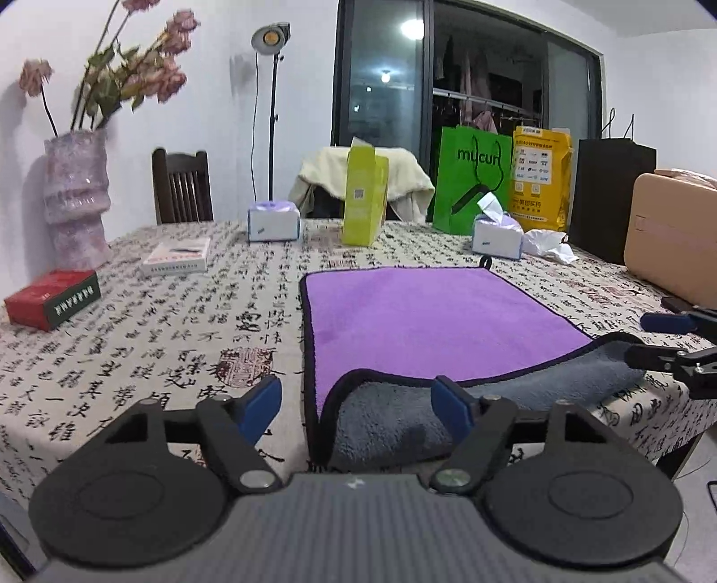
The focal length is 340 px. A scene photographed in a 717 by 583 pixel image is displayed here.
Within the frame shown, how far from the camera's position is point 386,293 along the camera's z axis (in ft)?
1.26

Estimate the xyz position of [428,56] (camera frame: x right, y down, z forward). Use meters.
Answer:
(0.504, -1.718, 1.889)

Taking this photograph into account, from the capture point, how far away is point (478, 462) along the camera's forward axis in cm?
6.4

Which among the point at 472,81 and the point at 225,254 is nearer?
the point at 225,254

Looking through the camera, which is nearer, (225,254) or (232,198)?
(225,254)

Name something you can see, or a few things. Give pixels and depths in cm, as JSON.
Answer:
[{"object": "calligraphy-print tablecloth", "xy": [148, 340], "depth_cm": 26.5}, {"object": "purple towel", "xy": [429, 314], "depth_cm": 33.6}]

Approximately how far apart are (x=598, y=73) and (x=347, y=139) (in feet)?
8.17

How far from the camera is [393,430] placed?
161mm

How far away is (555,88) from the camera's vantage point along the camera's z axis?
6.672 feet

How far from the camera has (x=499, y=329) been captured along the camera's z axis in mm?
309

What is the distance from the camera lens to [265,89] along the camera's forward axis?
1626 mm

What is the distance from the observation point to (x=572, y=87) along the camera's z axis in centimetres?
203.0

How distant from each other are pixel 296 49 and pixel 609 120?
2652 mm

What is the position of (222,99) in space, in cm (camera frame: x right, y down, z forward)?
(-71.0, -104.6, 143.0)

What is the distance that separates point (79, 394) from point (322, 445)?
0.20 metres

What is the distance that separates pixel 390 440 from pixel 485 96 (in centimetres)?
376.0

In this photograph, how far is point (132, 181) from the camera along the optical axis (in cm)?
74.2

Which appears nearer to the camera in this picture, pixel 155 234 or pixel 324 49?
pixel 155 234
